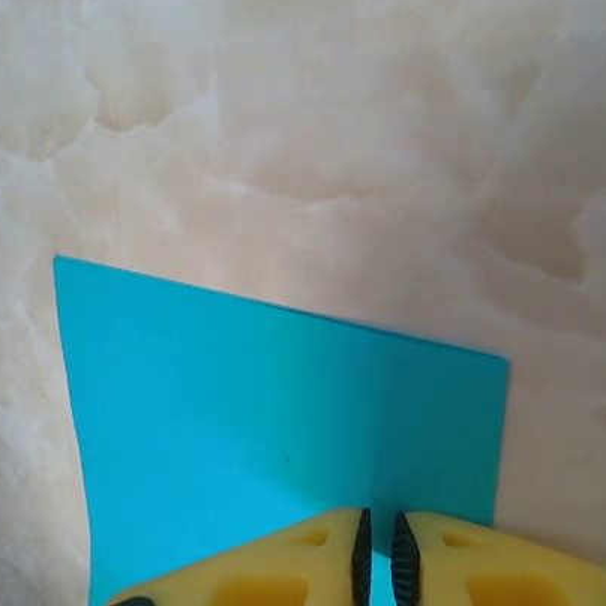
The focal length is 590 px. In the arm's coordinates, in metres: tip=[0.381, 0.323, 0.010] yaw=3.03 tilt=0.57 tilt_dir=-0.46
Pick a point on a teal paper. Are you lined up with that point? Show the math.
Teal paper: pixel (237, 417)
Going straight down, the gripper lands at: (390, 534)
Gap right in the picture ≈ -0.031 m
Gap up in the picture ≈ 0.013 m
Picture right, in the arm's axes = (cos(yaw), sin(yaw)) = (cos(3.03), sin(3.03)) = (-0.994, 0.111)
Picture up, in the arm's axes = (-sin(yaw), cos(yaw)) = (-0.111, -0.994)
Move = gap right · picture right + gap up · picture up = -0.031 · (-0.994, 0.111) + 0.013 · (-0.111, -0.994) = (0.029, -0.016) m
New position = tip + move = (0.381, 0.323) + (0.029, -0.016) = (0.410, 0.307) m
Length of the move = √(0.029² + (-0.016)²) = 0.033 m
Lined up (within 0.02 m)? 0.033 ≥ 0.02, so no
